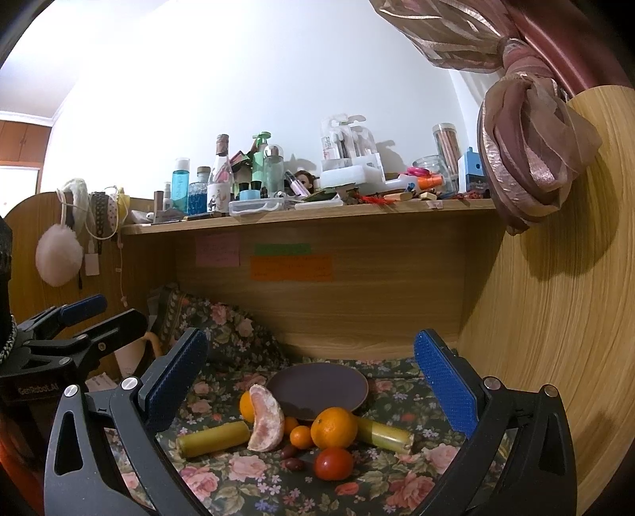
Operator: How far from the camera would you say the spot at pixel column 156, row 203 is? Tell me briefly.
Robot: Estimated at 43.6 centimeters.
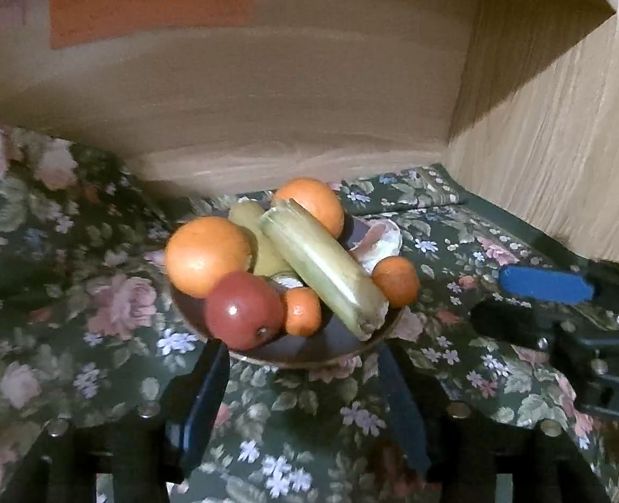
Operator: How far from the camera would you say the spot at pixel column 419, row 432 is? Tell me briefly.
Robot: Estimated at 7.2 centimeters.
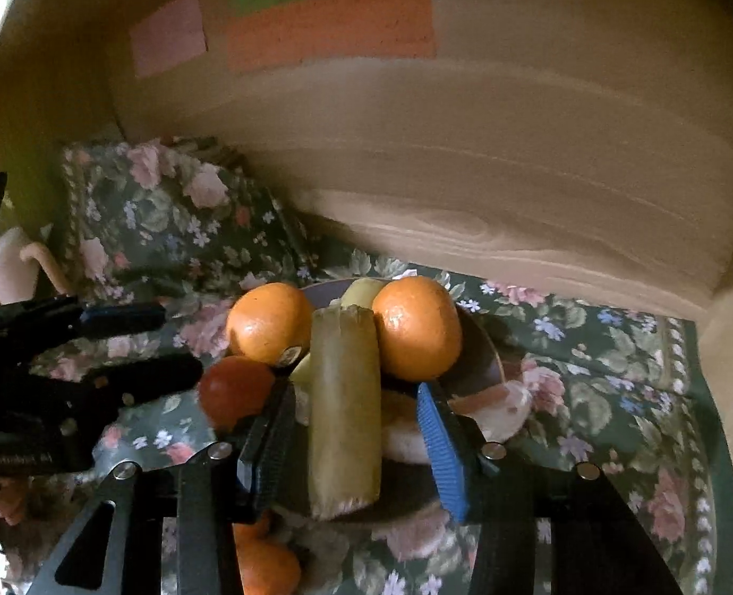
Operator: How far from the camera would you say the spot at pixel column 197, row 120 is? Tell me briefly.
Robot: Estimated at 31.3 centimeters.
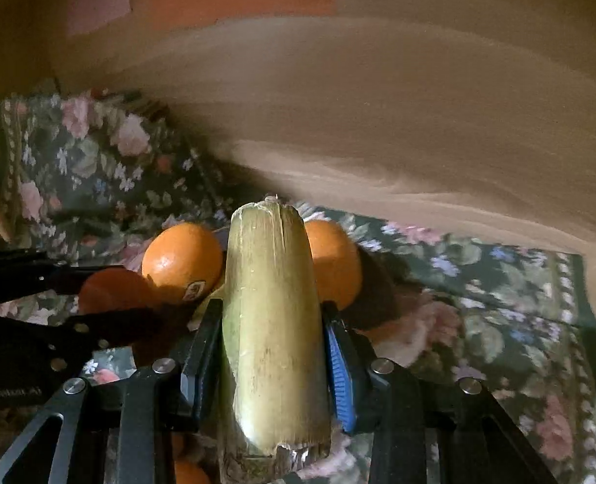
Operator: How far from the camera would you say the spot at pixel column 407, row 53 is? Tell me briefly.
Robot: Estimated at 20.0 centimeters.
